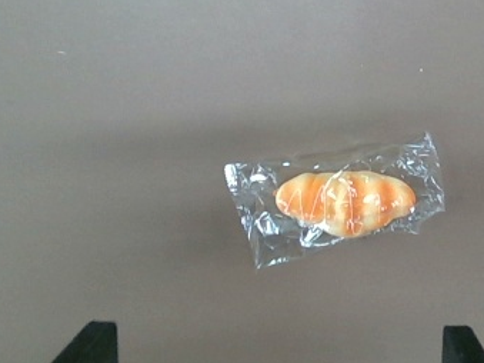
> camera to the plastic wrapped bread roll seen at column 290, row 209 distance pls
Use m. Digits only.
0.529
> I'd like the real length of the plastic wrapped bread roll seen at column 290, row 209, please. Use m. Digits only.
0.201
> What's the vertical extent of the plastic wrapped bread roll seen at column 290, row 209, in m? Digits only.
0.037
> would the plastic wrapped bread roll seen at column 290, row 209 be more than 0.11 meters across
no
